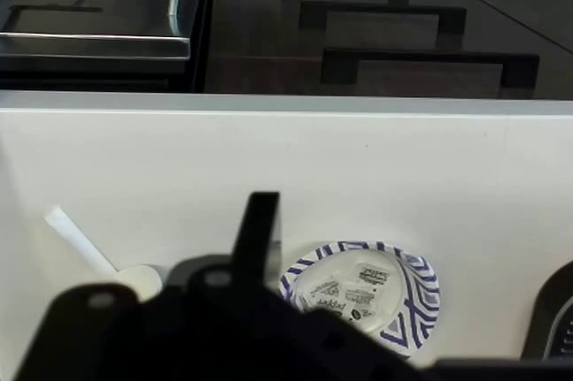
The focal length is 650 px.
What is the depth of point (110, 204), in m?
0.52
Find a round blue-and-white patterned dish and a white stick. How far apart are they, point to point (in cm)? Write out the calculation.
Round blue-and-white patterned dish: at (402, 334), depth ≈ 58.4 cm
White stick: at (60, 221), depth ≈ 51.3 cm
Offset in the image plane ≈ 29.8 cm
Depth offset = 58.4 - 51.3 = 7.1 cm
Straight-line distance = √(offset in the image plane² + depth offset²) = √(29.8² + 7.1²) = 30.6 cm
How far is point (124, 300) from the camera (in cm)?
10.8
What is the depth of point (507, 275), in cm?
60.2
